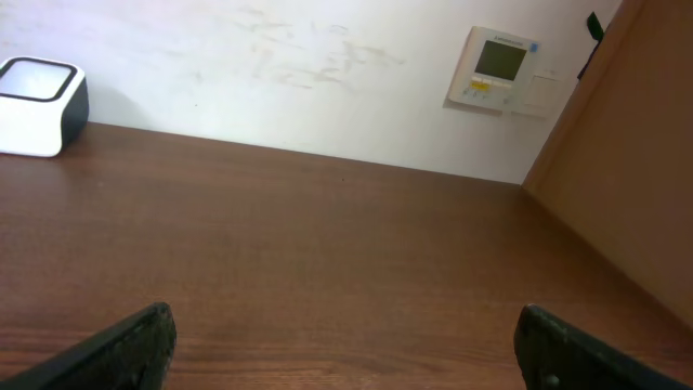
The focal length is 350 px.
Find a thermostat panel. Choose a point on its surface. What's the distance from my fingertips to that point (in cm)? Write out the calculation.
Where the fingertips would meet: pixel (342, 323), depth ≈ 9.5 cm
Thermostat panel: pixel (498, 68), depth ≈ 61.6 cm
Ahead = object depth − fingertip depth = 61.6 − 9.5 = 52.1 cm
Right of the fingertips ≈ 27.4 cm
Down from the fingertips ≈ -25.6 cm
Total distance = √(ahead² + right² + down²) = √(52.1² + 27.4² + (-25.6)²) = 64.2 cm
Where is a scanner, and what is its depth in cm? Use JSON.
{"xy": [40, 105], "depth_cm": 41.3}
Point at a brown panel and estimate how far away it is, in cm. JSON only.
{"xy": [627, 163], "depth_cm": 55.8}
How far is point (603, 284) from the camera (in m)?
0.480
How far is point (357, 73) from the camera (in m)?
0.580
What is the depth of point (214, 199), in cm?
44.0
